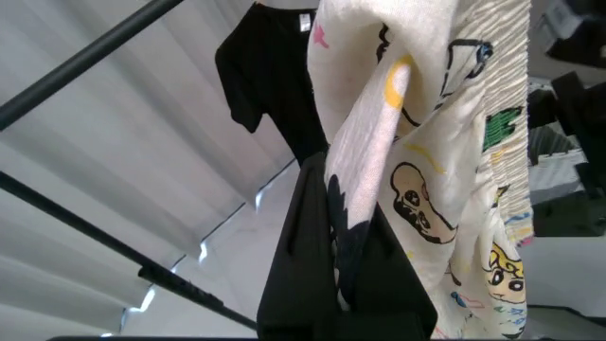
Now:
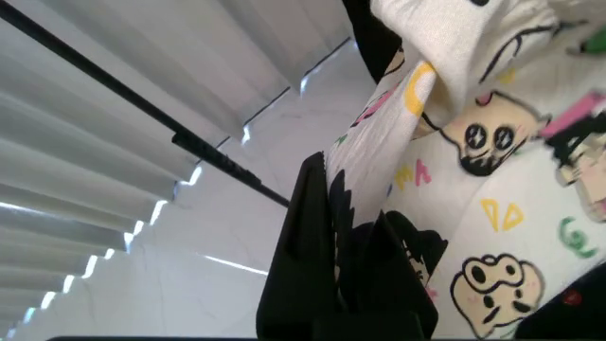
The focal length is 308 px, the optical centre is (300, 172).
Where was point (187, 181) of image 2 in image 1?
[138, 307]
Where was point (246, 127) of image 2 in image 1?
[203, 243]
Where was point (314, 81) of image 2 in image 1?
[268, 196]
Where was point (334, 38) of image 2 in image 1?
[282, 159]
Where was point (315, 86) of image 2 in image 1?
[269, 201]
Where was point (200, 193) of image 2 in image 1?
[152, 320]
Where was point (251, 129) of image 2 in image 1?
[208, 245]
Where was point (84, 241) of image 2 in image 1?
out of view
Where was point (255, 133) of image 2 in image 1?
[212, 249]
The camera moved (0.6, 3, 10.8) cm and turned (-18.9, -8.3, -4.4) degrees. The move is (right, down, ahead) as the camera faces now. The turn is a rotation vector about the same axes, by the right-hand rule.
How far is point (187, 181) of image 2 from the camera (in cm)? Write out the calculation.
Same point in image 1: (138, 307)
Lens distortion: small
With the camera's turn undone = (138, 307) rotated by (18.9, 8.3, 4.4) degrees = (196, 184)
Disparity in x = 196 − 187 = 9 px, too small to triangulate
Depth by eye ≈ 169.6 cm
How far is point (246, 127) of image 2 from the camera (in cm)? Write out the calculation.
Same point in image 1: (203, 243)
Lens distortion: small
With the camera's turn undone = (203, 243) rotated by (18.9, 8.3, 4.4) degrees = (251, 134)
Disparity in y = 134 − 127 = 7 px, too small to triangulate
Depth by eye ≈ 166.3 cm
